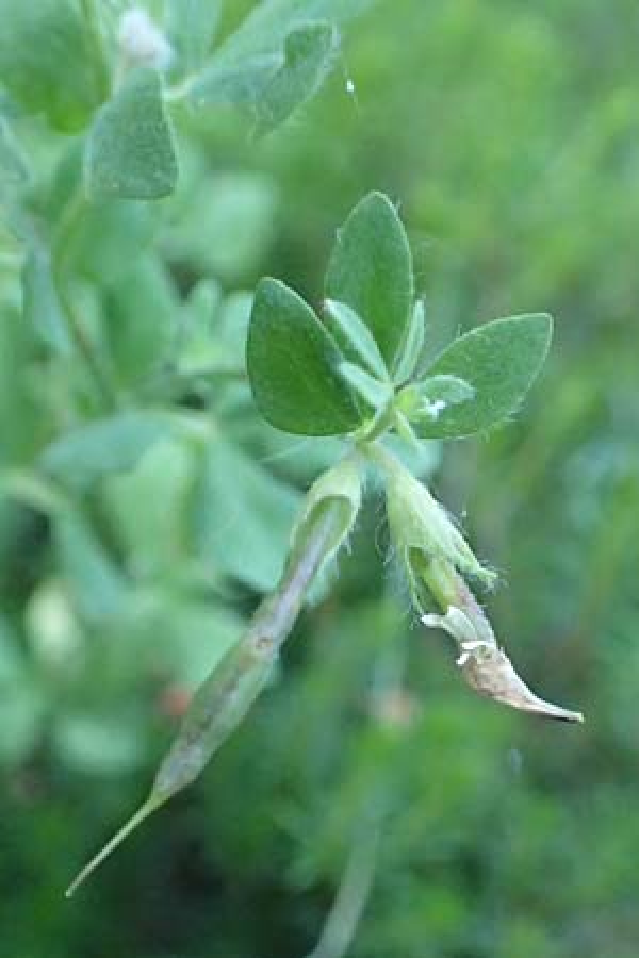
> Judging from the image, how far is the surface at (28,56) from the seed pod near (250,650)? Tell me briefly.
About 0.046 m apart.
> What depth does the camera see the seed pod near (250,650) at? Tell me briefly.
Estimated at 0.141 m.
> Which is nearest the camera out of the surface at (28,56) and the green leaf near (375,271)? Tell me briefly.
the green leaf near (375,271)
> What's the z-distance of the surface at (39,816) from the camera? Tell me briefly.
The camera is 0.214 m from the surface at (39,816).
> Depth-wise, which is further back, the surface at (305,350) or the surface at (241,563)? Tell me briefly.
Looks like the surface at (241,563).
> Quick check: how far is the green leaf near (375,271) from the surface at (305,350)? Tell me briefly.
That's roughly 0.006 m.
